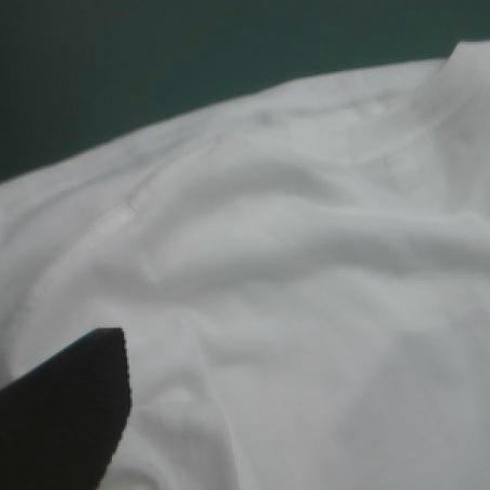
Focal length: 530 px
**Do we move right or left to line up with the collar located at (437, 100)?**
Right.

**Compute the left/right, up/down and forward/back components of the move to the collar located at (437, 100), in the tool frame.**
7.3 centimetres right, then 2.9 centimetres up, then 22.1 centimetres forward.

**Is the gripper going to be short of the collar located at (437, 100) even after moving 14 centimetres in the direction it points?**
Yes.

